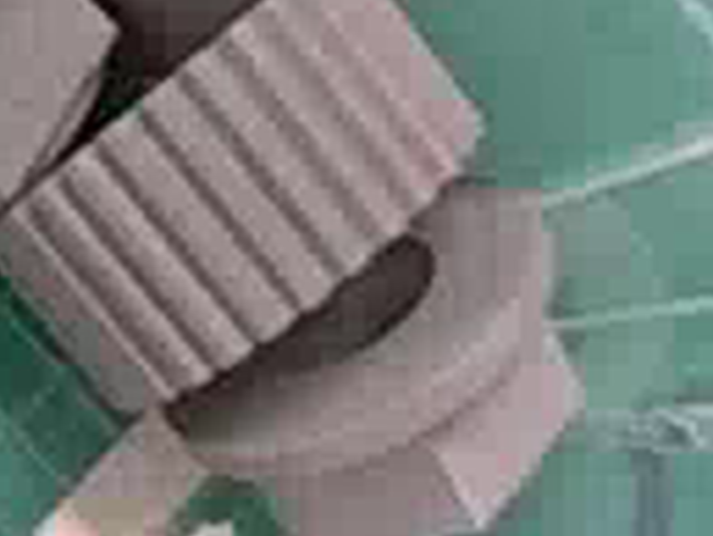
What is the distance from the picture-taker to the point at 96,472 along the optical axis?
0.30 m

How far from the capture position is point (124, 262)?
0.745 ft

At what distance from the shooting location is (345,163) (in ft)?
0.75

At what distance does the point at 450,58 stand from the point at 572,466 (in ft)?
0.33

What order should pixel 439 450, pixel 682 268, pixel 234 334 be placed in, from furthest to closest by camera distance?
pixel 682 268
pixel 439 450
pixel 234 334

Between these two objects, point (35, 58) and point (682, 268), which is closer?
point (35, 58)

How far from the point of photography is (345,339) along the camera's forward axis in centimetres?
27.2

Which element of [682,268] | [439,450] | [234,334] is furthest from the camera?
[682,268]

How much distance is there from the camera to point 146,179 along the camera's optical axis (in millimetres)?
220

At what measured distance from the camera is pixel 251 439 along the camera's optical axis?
255 millimetres

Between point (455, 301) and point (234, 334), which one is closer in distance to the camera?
point (234, 334)

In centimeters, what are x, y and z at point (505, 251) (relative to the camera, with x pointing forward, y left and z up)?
(27.0, -3.1, 0.4)

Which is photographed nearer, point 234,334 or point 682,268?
point 234,334

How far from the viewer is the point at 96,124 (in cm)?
26.5

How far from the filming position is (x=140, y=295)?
0.23 metres

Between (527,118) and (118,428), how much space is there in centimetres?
12.9

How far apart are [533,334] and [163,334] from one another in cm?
8.6

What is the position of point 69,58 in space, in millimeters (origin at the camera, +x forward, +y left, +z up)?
(235, 58, 42)

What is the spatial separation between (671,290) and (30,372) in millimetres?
158

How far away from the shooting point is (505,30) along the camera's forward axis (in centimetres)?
27.7

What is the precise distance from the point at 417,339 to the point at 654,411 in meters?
0.06

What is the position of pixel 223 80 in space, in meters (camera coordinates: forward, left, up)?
(0.222, 0.025, 0.035)

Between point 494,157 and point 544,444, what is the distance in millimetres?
76
